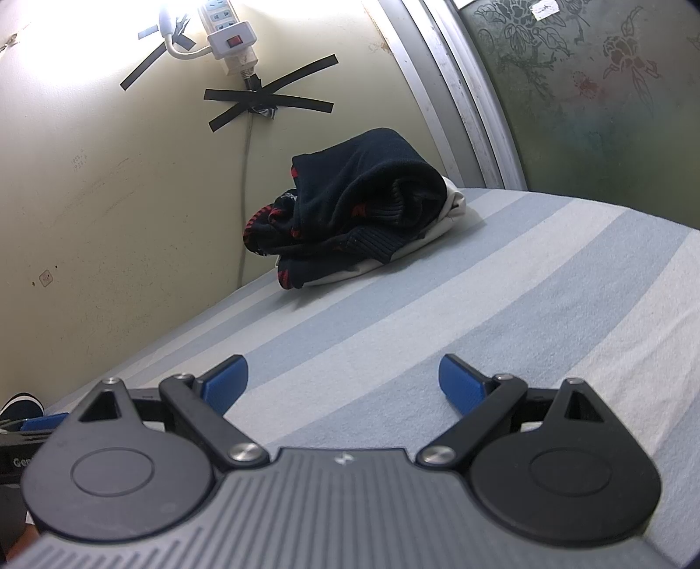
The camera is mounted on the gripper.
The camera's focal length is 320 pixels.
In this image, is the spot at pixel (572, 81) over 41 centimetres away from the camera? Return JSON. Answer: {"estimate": false}
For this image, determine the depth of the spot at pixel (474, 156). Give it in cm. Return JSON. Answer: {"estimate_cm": 54.4}
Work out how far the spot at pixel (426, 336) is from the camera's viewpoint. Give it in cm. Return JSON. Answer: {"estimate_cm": 20.6}
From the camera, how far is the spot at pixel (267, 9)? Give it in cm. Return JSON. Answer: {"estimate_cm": 40.8}
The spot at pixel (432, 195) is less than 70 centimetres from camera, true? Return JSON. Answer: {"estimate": true}
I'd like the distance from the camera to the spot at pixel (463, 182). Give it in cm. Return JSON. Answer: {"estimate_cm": 56.5}
